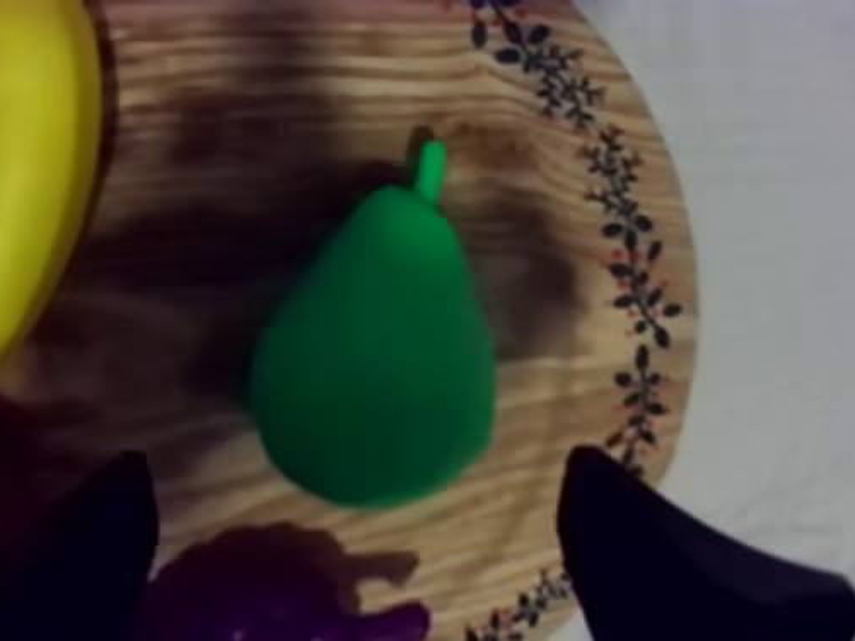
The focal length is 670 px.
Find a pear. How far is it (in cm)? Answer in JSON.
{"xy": [371, 377], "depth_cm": 15.5}
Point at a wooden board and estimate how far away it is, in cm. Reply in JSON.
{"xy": [275, 94], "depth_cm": 17.5}
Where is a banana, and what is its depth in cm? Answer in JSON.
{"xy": [36, 82], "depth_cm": 13.1}
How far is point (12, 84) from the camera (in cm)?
13.0
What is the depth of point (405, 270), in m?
0.156
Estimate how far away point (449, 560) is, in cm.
23.1
